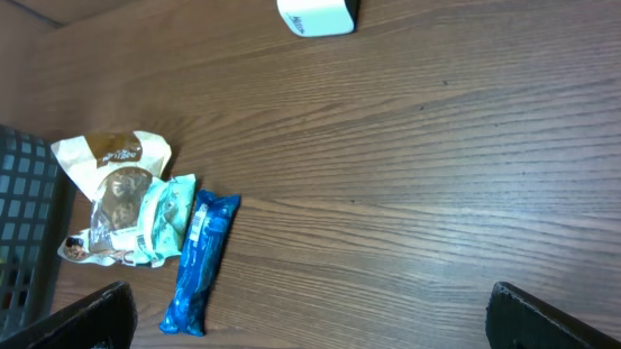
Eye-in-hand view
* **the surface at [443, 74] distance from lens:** 38.5 cm
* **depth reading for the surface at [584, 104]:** 32.0 cm
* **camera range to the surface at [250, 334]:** 44.4 cm
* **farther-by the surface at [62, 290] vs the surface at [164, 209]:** 14.8 cm
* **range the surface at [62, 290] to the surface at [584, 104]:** 80.2 cm
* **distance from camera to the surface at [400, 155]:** 39.2 cm
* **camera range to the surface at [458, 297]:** 34.3 cm
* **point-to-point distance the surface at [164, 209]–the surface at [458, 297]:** 37.6 cm
